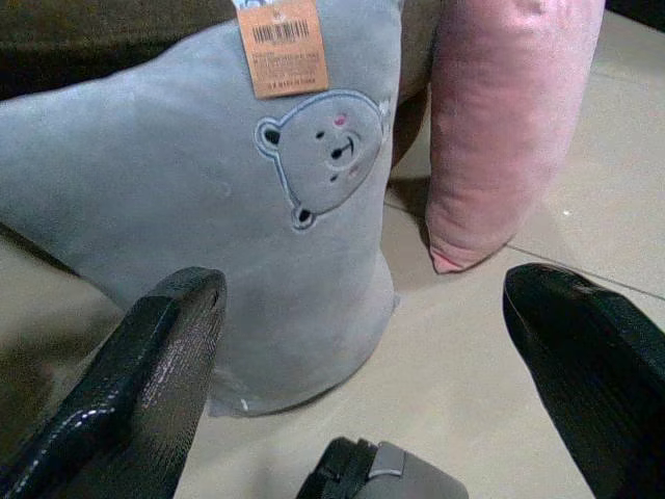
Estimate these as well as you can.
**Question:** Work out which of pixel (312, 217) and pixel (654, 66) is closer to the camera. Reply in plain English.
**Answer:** Checking pixel (312, 217) against pixel (654, 66), the one with less depth is pixel (312, 217).

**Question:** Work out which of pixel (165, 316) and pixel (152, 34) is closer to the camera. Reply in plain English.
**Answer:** Checking pixel (165, 316) against pixel (152, 34), the one with less depth is pixel (165, 316).

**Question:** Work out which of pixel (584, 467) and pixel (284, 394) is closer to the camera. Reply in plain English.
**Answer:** Checking pixel (584, 467) against pixel (284, 394), the one with less depth is pixel (584, 467).

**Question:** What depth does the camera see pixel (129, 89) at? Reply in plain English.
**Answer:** Pixel (129, 89) appears at a camera distance of 8 inches.

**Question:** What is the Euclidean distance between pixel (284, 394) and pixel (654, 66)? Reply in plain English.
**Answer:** A straight line from pixel (284, 394) to pixel (654, 66) would be 42 inches long.

